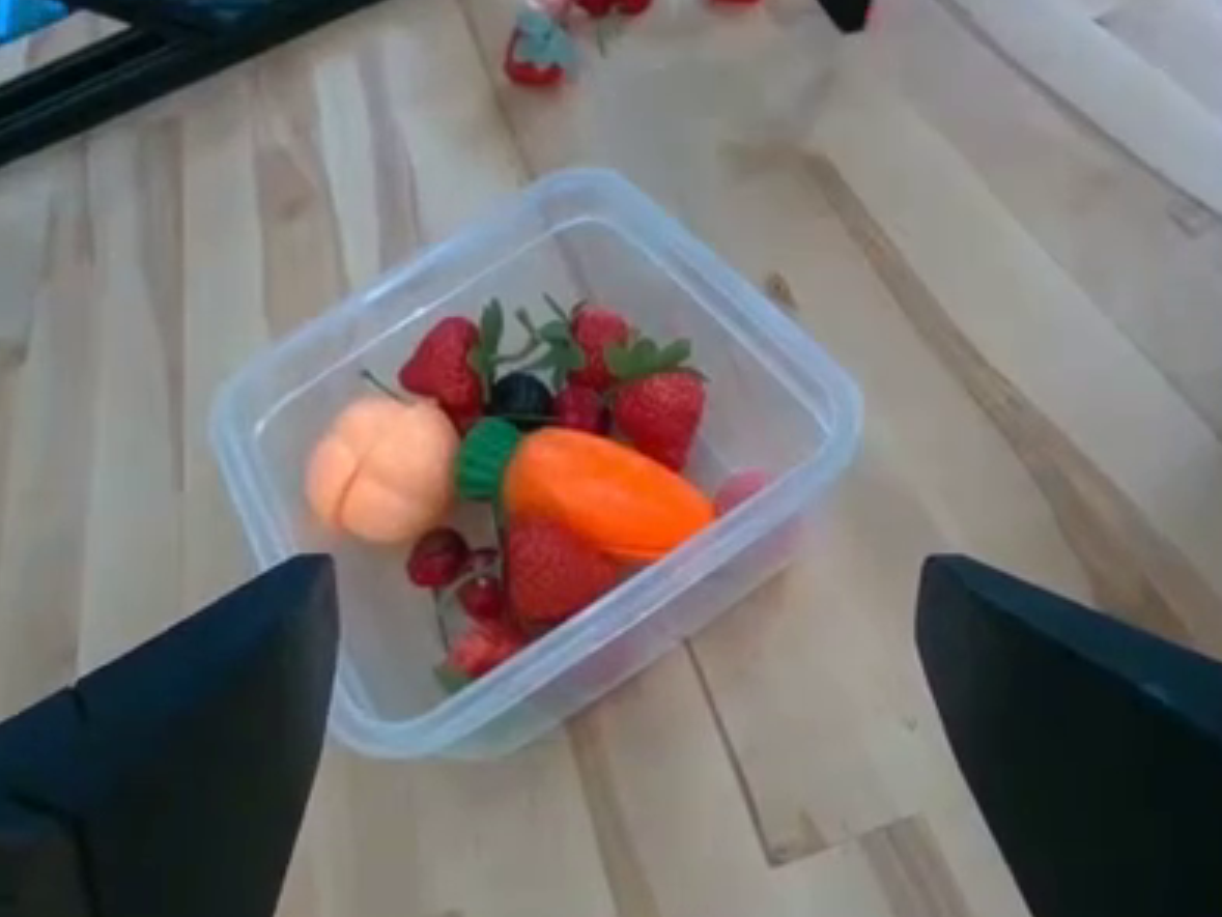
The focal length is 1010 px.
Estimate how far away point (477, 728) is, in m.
0.25
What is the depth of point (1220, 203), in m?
0.36
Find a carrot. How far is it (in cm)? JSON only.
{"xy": [570, 477], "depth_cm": 32.2}
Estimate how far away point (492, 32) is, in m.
0.58
